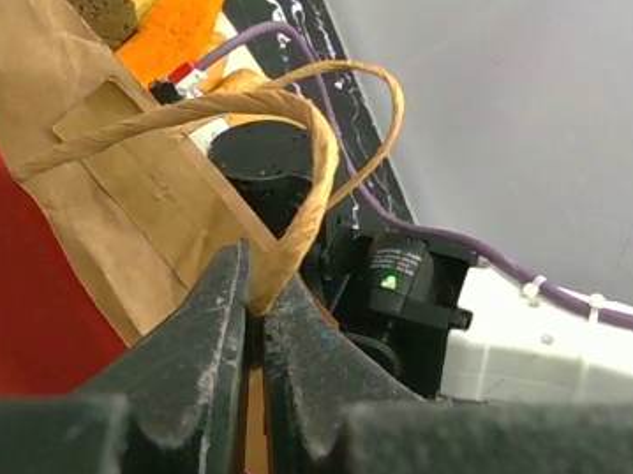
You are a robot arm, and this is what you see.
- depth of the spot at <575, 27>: 31.9 inches.
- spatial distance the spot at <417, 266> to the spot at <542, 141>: 19.3 inches.
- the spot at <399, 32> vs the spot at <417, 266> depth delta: 21.6 inches.
